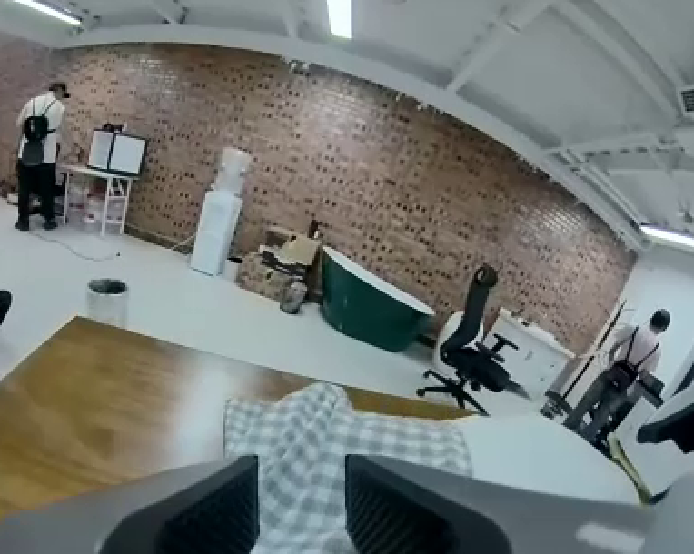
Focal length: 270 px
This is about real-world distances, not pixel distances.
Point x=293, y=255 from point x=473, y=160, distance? 2.44 m
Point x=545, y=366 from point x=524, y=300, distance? 0.95 m
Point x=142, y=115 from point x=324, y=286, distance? 3.25 m
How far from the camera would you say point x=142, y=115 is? 2.87 m
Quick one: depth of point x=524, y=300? 3.69 m
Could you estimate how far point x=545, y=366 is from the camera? 3.36 m
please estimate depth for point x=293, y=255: 2.89 m
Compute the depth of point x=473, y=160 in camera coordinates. 3.27 m
